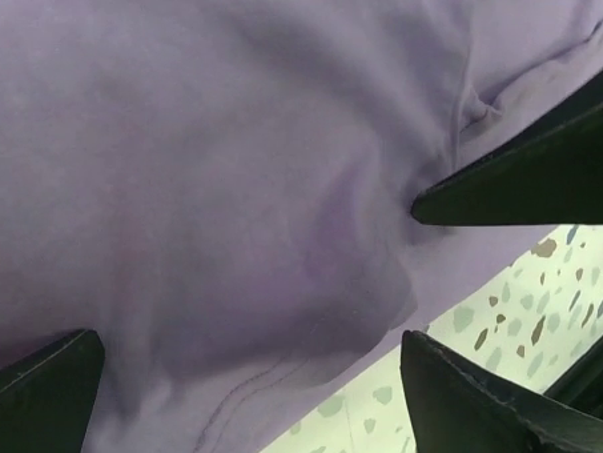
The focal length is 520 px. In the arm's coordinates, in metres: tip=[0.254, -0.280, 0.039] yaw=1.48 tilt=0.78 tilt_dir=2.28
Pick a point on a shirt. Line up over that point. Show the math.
Shirt: at (173, 129)
Going straight down, the gripper lands at: (206, 311)
Offset right in the image ≈ -0.008 m
Offset up in the image ≈ 0.057 m
Image right, in the arm's axes = (cos(yaw), sin(yaw)) = (cos(1.48), sin(1.48)) = (0.091, 0.996)
Image up, in the arm's axes = (-sin(yaw), cos(yaw)) = (-0.996, 0.091)
Move = offset right · image right + offset up · image up = -0.008 · (0.091, 0.996) + 0.057 · (-0.996, 0.091) = (-0.058, -0.003) m
Target = tip + move = (0.254, -0.280) + (-0.058, -0.003) = (0.196, -0.283) m
Distance to move = √((-0.058)² + (-0.003)²) = 0.058 m
Lined up to begin with (within 0.02 m)? 0.058 ≥ 0.02, so no
